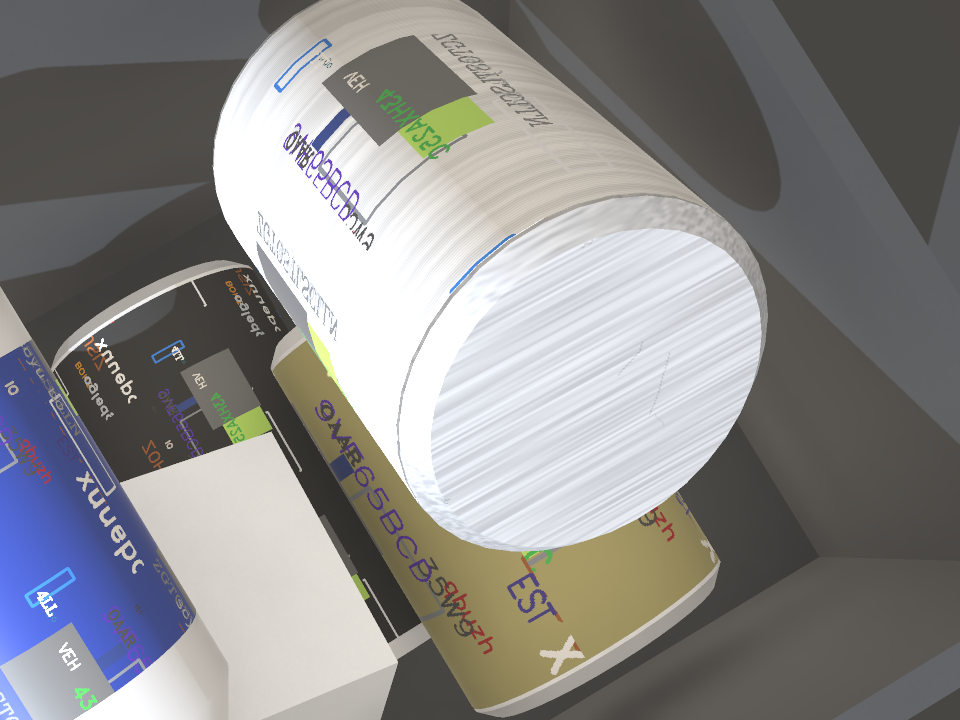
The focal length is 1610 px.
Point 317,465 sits 44cm from the camera.
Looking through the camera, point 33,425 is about 30cm away.
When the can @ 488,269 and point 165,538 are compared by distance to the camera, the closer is the can @ 488,269.
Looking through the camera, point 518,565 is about 38cm away.
